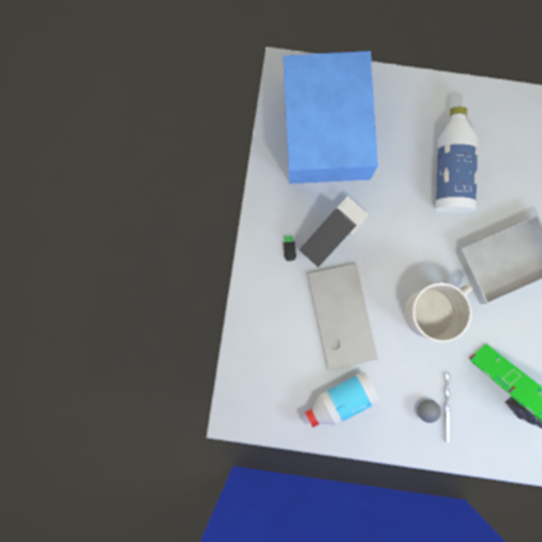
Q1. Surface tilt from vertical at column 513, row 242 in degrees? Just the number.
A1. 90

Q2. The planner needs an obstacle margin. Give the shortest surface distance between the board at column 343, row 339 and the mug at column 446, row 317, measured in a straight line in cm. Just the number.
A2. 6.3

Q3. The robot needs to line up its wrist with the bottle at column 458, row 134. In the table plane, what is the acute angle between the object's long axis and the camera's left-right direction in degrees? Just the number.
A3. 87

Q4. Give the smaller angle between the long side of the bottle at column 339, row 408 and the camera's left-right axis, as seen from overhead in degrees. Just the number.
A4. 27

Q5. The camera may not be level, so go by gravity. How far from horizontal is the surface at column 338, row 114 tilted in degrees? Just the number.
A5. 0

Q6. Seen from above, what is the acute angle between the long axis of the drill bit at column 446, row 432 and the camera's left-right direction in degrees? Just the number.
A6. 88

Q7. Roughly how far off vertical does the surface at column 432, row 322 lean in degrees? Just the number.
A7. 90

